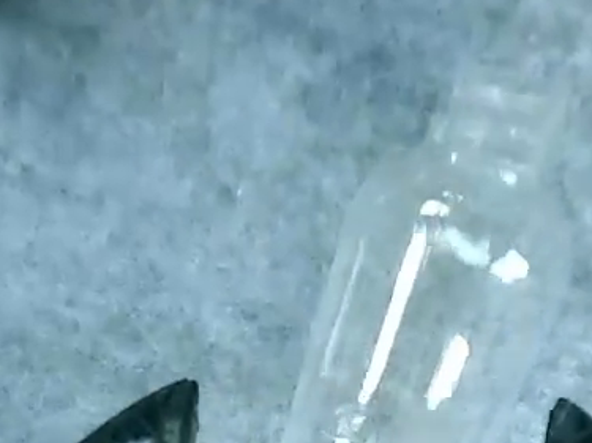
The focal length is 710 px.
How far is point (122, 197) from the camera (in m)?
0.154
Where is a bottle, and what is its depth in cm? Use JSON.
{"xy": [447, 282], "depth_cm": 15.8}
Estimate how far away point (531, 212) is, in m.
0.149
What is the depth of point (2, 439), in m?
0.188
